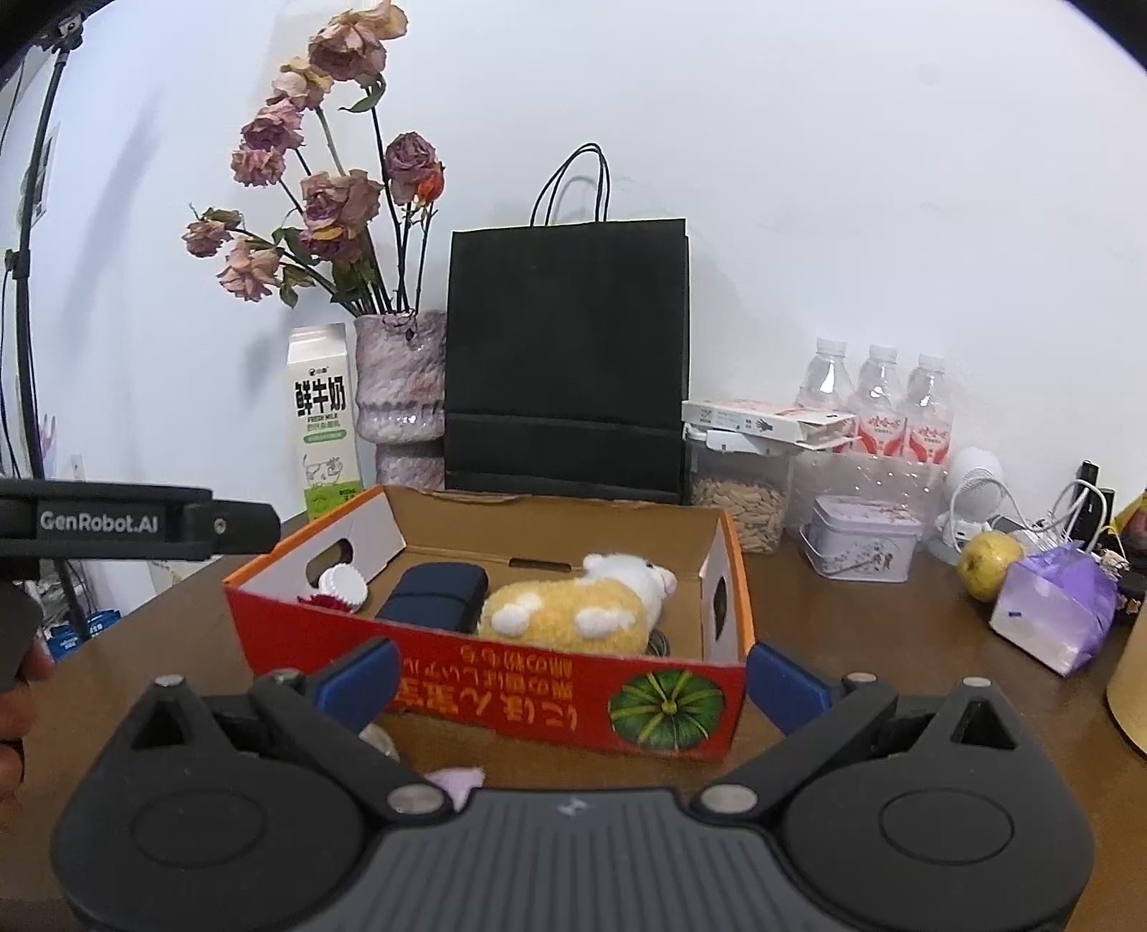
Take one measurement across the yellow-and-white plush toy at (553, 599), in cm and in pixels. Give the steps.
Real size ~ 10.4 cm
Edges: (491, 595), (661, 607)
Size in pixels = sqrt((661 - 491)**2 + (607 - 595)**2) = 170 px
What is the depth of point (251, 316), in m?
0.711
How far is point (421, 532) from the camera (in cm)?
50.8
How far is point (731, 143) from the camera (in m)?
0.472
